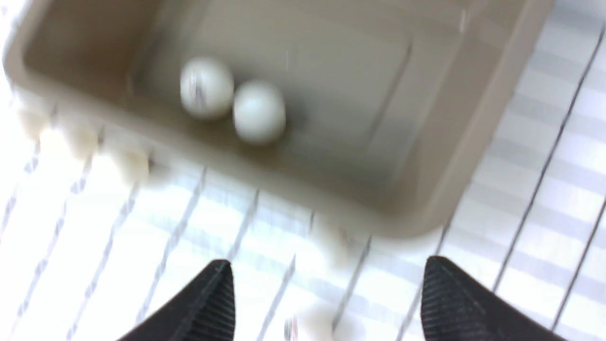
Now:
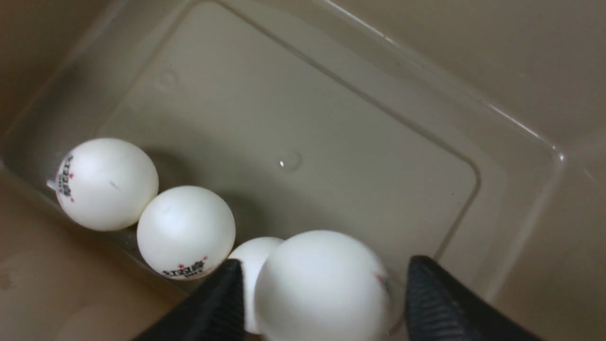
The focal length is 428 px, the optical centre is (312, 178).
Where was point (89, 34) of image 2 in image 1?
out of view
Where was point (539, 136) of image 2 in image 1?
out of view
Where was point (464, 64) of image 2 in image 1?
out of view
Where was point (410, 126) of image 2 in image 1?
out of view
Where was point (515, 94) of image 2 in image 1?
out of view
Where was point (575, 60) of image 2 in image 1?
out of view
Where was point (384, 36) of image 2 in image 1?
out of view
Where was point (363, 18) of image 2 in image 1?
out of view
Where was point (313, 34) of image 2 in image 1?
out of view
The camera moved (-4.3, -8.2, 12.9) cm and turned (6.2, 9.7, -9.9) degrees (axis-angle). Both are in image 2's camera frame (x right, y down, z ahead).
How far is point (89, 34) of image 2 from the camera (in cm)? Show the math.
Match in image 1: out of view, so can't triangulate
Depth by eye ~ 21.2 cm
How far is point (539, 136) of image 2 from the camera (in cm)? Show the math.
Match in image 1: out of view, so can't triangulate
Depth by eye ~ 22.2 cm
